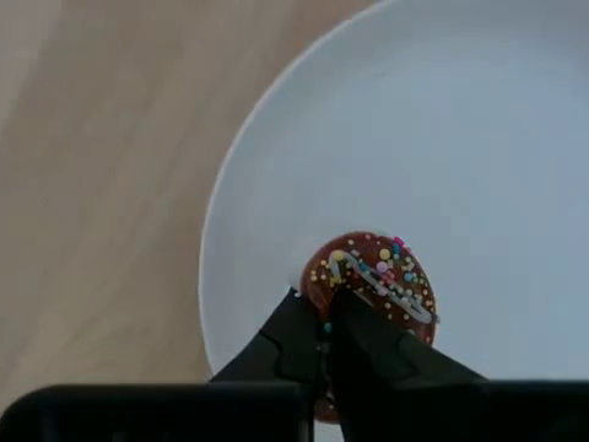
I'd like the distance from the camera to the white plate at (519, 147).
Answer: approximately 14.5 cm
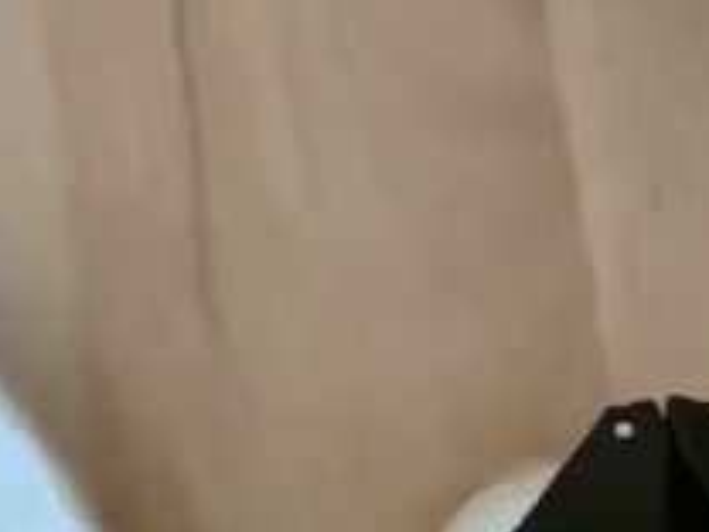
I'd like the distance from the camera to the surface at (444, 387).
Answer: approximately 20.7 cm
